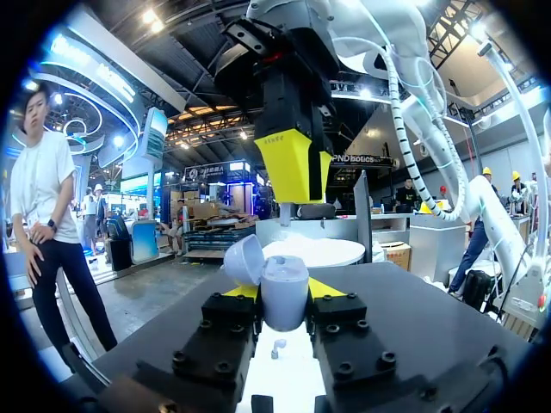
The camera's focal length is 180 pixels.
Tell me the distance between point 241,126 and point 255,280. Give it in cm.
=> 590.2
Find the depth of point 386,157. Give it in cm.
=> 474.1
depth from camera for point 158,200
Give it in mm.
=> 4770
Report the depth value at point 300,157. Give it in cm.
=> 9.3
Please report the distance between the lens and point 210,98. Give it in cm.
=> 440.2
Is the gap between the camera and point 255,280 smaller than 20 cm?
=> yes
